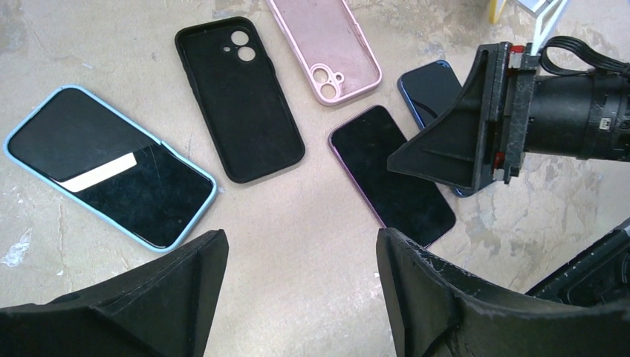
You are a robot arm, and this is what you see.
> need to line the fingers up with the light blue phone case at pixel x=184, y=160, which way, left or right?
left
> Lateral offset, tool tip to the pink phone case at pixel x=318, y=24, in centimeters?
right by 0.6
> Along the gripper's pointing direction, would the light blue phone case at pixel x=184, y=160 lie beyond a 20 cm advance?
no
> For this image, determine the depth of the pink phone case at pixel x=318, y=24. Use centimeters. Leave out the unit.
32.7
